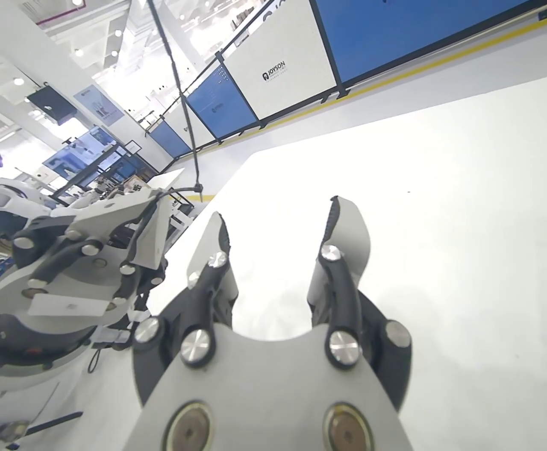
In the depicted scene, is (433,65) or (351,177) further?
(433,65)

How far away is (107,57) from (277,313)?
5.844 m

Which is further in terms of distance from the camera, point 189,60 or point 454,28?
point 189,60

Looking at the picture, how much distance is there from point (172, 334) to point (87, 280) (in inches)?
4.97

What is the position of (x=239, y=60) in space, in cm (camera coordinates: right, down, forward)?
(-60.0, -191.6, 240.4)

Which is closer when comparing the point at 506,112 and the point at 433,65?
the point at 506,112

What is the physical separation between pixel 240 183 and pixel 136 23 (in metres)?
5.407

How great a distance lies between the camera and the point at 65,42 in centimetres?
310.2

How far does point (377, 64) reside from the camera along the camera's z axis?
193.2 centimetres

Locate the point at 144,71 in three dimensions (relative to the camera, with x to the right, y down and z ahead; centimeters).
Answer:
(-301.2, -295.7, 403.3)

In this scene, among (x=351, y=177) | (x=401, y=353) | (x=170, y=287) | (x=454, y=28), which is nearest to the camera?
(x=401, y=353)

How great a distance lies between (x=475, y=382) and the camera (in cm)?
14.1

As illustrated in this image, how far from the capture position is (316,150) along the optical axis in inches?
19.28

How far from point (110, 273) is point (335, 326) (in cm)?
17.4

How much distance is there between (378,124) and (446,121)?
0.420 feet

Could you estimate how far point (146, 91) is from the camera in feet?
13.617

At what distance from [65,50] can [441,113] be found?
5482 mm

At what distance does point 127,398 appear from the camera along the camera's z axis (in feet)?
4.177

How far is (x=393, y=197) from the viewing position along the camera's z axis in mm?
284

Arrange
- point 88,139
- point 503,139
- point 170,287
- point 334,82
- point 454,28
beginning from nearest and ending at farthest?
point 503,139 → point 170,287 → point 454,28 → point 334,82 → point 88,139

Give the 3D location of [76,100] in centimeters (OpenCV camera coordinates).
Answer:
(-360.9, -190.8, 325.4)

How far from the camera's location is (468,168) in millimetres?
250

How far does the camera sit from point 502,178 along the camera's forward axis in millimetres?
220
